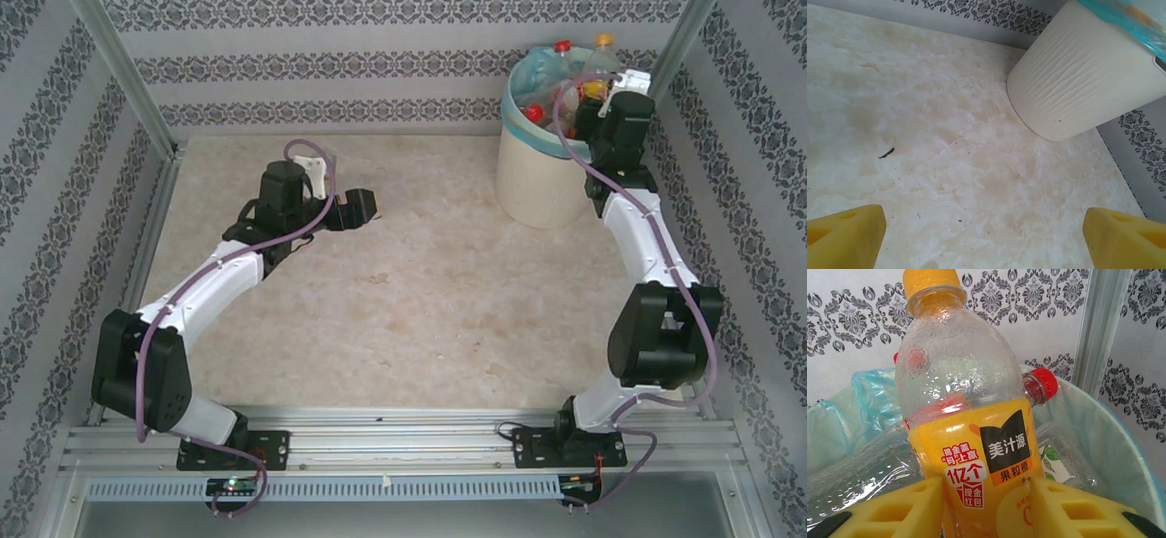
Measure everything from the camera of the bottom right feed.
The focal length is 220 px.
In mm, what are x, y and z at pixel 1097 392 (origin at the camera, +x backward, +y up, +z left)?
(-392, 24, -199)

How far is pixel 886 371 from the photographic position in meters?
0.228

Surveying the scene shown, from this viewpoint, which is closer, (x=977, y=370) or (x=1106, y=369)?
(x=977, y=370)

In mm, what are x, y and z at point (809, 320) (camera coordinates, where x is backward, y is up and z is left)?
(-262, 103, 212)

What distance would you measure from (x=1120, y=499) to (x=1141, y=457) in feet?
0.096

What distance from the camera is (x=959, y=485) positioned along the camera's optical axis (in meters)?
0.087

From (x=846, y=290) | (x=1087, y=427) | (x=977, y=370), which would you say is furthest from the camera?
(x=846, y=290)

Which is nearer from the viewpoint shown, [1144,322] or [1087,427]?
[1087,427]

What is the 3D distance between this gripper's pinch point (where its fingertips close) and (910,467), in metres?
0.179

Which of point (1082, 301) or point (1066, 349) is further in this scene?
point (1066, 349)

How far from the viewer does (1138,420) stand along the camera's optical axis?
321 mm

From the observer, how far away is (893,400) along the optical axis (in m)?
0.233

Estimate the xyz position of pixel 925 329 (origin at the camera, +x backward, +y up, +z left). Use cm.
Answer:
(-10.7, 3.7, 3.0)

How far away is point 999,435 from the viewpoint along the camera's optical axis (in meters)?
0.087

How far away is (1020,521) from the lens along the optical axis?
92 millimetres

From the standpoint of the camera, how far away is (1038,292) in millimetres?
304

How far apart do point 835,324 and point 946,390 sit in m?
0.263

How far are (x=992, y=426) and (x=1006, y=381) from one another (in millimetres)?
27

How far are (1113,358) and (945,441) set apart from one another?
0.345 meters

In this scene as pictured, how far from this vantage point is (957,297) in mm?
118

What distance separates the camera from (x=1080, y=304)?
327 millimetres

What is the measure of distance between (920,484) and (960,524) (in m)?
0.027

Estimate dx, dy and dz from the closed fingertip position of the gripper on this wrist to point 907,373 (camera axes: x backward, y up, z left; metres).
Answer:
(-0.011, 0.051, 0.038)

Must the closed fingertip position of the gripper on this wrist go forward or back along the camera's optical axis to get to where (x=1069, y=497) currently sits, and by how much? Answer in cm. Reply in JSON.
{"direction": "back", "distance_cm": 2.0}

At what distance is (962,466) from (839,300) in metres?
0.280

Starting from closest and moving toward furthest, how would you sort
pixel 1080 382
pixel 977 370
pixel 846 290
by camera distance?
pixel 977 370, pixel 846 290, pixel 1080 382

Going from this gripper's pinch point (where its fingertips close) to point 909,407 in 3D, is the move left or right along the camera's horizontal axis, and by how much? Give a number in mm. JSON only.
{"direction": "left", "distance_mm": 37}
